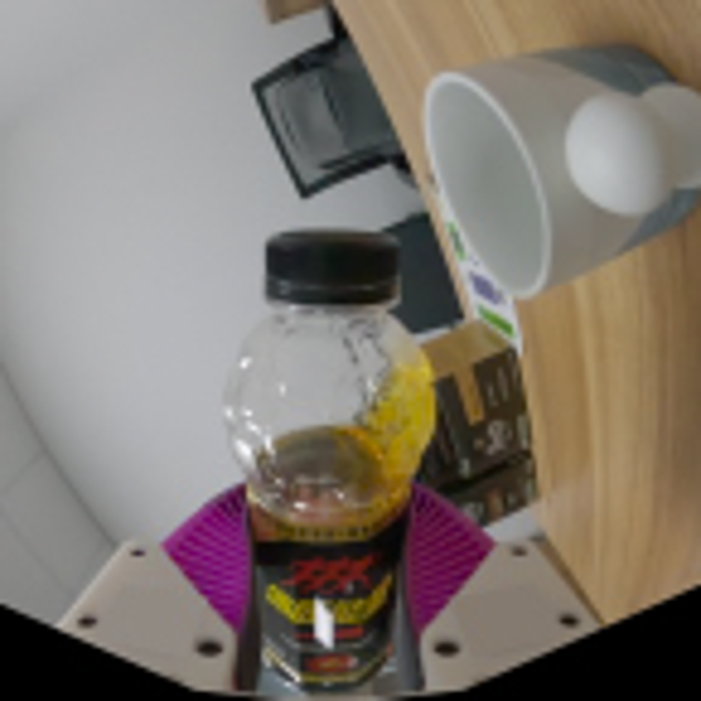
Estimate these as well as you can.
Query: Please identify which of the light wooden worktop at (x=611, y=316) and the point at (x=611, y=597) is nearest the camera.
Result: The light wooden worktop at (x=611, y=316).
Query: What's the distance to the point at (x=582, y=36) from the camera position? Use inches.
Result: 5.1 in.
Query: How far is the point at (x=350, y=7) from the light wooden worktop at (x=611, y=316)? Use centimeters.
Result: 44.8 cm.
